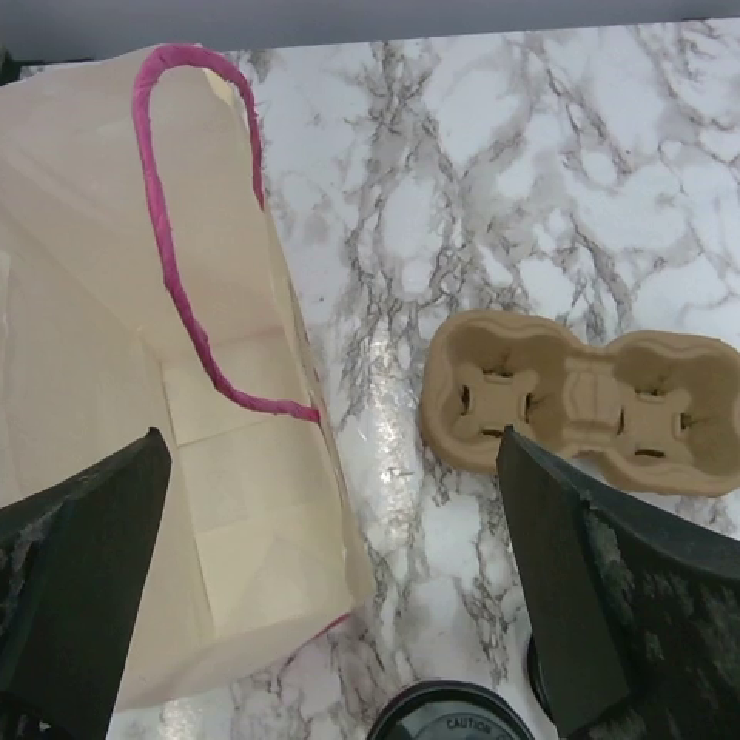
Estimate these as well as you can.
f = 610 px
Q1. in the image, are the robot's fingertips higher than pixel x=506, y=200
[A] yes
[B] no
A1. B

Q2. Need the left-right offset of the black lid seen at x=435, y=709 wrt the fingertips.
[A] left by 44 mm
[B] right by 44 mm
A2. B

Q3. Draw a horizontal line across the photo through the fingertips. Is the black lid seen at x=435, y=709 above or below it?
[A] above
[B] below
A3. B

